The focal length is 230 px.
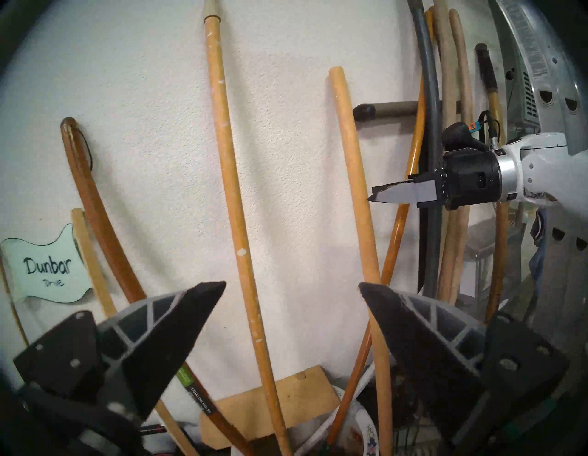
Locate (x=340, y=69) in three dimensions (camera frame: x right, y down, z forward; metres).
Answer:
(0.092, -0.307, 0.404)

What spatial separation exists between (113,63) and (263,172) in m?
0.33

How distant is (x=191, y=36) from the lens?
1.068 ft

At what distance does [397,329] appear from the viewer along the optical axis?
0.08 m

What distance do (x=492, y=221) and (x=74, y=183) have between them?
1226 mm

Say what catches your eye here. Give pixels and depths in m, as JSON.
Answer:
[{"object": "flecked stick", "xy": [229, 178], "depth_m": 0.330}]

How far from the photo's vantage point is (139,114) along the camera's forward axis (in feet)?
1.10

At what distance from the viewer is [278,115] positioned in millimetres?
419

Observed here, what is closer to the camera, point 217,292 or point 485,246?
point 217,292

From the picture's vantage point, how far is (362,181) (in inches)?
16.00

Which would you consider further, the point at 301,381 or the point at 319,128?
the point at 301,381

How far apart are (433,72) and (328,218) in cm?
39.5

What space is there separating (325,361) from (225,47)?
839mm

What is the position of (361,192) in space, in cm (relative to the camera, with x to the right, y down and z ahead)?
(12.7, -6.3, 40.6)

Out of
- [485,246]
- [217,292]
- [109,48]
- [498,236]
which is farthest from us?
[485,246]

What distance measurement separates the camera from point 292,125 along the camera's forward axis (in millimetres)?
433

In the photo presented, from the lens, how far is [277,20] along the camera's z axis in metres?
0.36

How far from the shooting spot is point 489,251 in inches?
23.71
